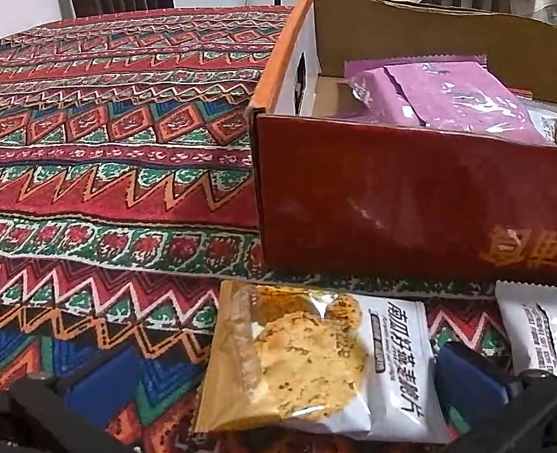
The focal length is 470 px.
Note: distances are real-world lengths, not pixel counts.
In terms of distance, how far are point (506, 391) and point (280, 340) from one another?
2.64 inches

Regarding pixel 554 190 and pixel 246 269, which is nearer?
pixel 554 190

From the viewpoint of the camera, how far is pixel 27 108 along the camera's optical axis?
336 mm

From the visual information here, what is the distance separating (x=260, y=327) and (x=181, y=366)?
3.7 cm

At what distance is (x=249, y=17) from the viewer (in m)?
0.520

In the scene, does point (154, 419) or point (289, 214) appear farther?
point (289, 214)

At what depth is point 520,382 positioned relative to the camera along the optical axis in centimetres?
9.3

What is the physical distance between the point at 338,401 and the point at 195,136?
203 millimetres

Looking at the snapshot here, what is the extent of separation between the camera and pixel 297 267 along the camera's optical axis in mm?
187

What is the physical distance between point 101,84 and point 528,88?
1.178ft

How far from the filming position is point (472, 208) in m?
0.154

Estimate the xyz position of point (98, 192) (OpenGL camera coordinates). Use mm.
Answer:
(-97, 18, -238)

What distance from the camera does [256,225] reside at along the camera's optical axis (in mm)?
214

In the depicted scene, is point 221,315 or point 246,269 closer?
point 221,315

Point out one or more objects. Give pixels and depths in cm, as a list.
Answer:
- red cardboard box [480,217]: 15.5 cm
- orange-and-white cracker packet [318,360]: 13.2 cm

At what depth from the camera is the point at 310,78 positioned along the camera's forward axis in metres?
0.306

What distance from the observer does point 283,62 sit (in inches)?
7.38

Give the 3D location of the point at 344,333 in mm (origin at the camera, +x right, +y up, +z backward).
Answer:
(20, -33, -140)
